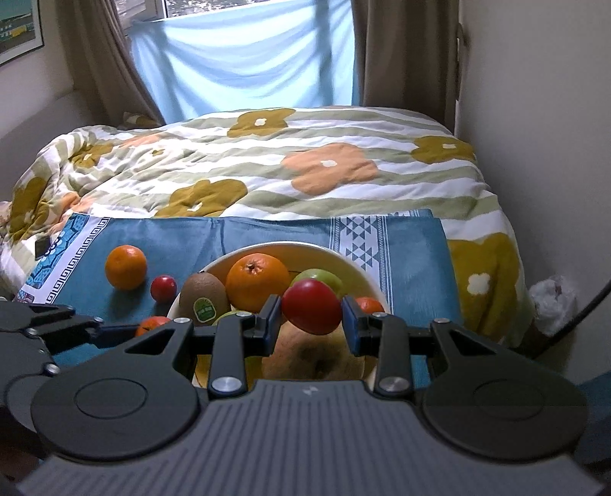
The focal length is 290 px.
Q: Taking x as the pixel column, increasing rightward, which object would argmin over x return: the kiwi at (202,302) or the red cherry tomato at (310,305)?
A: the kiwi
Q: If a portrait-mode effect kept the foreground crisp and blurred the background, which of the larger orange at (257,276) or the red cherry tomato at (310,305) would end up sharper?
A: the red cherry tomato
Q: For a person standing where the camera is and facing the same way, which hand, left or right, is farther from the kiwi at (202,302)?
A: right
